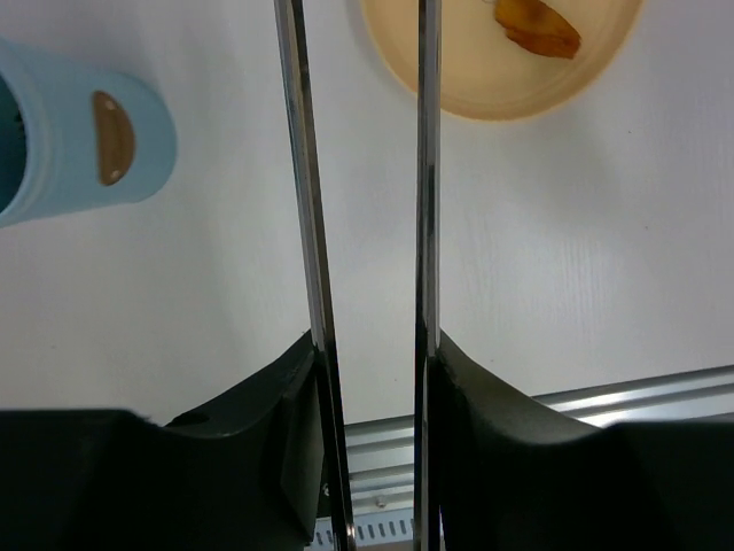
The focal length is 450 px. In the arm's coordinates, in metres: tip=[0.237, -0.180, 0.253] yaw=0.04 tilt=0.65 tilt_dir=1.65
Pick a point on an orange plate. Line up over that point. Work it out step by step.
Orange plate: at (493, 80)
Where the gripper would land: (386, 238)
Offset right in the picture ≈ 0.082 m
Offset up in the picture ≈ 0.121 m
Picture right, in the arm's axes = (cos(yaw), sin(yaw)) = (cos(0.04), sin(0.04)) = (0.999, 0.040)
Picture up, in the arm's axes = (-sin(yaw), cos(yaw)) = (-0.040, 0.999)
Move = offset right × picture right + offset up × picture up = 0.082 × (0.999, 0.040) + 0.121 × (-0.040, 0.999) = (0.077, 0.124) m
Goal = tip + move = (0.237, -0.180) + (0.077, 0.124) = (0.314, -0.056) m
Length of the move = √(0.077² + 0.124²) = 0.146 m
Lined up before the move (within 0.02 m)? 0.146 ≥ 0.02, so no
